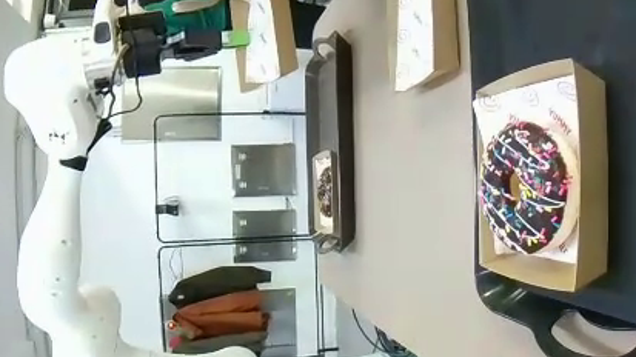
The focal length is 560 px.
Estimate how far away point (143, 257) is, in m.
4.25
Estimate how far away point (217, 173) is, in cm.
438.9
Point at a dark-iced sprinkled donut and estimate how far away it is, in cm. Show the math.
Pixel: (524, 183)
Opposite edges: (523, 122), (528, 252)
Size in the image = √((528 - 523)² + (252 - 122)²) = 130 px
True size ≈ 9.1 cm
Distance = focal length × true size / size in the image = 560 × 9.1 / 130 = 39.2 cm
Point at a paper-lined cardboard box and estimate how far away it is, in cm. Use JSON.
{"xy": [422, 6], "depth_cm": 56.8}
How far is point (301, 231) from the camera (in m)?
4.57
